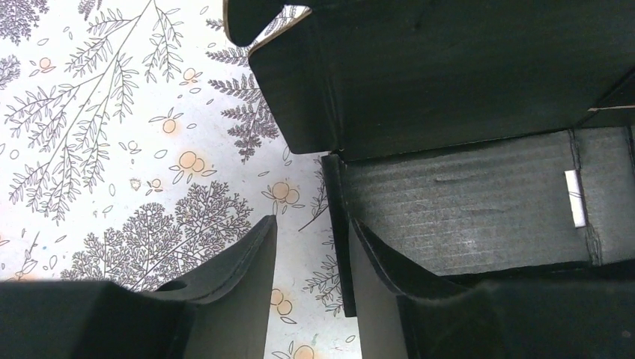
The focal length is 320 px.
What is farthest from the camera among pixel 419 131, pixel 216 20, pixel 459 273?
pixel 216 20

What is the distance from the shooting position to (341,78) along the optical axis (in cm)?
10.6

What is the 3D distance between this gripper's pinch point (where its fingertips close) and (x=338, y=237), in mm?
15

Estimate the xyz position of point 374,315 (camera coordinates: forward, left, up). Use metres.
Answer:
(0.085, -0.015, -0.035)

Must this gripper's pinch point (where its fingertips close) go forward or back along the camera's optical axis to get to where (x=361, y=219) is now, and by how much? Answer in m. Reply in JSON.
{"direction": "forward", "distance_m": 0.030}

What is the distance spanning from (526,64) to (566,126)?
74 mm

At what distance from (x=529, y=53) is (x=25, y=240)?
0.935ft

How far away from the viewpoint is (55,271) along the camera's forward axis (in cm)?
19.9

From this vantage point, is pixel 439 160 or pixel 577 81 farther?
pixel 439 160

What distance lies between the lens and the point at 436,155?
6.90 inches

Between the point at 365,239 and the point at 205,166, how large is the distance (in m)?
0.12

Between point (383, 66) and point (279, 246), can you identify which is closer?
point (383, 66)

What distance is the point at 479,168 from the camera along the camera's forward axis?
0.569ft

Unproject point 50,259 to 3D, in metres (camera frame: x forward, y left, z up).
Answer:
(0.200, 0.169, -0.048)

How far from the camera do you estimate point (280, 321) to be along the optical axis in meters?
0.18

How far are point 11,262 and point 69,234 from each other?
0.04m

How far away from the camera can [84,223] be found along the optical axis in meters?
0.20

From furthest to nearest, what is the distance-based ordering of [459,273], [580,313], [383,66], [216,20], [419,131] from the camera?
1. [216,20]
2. [459,273]
3. [419,131]
4. [383,66]
5. [580,313]

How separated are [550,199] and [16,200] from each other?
1.046ft

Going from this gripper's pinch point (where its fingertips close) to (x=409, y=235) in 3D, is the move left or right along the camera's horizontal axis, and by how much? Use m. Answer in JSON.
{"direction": "right", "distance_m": 0.052}

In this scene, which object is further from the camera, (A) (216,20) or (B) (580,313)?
(A) (216,20)

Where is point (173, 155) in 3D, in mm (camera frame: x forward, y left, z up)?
(193, 88, 16)

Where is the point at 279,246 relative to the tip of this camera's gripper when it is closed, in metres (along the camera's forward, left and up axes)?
(0.035, 0.020, -0.017)

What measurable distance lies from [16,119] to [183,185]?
12.3cm

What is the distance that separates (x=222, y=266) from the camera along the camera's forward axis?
8.8cm

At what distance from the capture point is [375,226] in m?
0.18

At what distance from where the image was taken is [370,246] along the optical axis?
10.6cm
